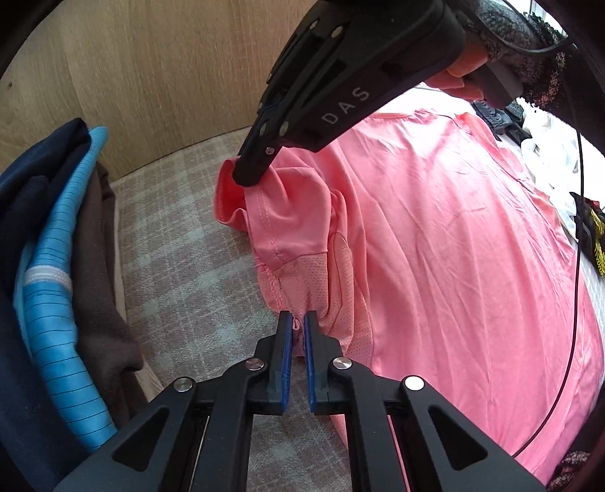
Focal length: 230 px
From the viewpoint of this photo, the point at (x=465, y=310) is 141 millimetres away.
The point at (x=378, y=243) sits 166 millimetres from the camera.
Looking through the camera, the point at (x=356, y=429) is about 47 millimetres away.
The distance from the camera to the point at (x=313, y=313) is 111 millimetres.
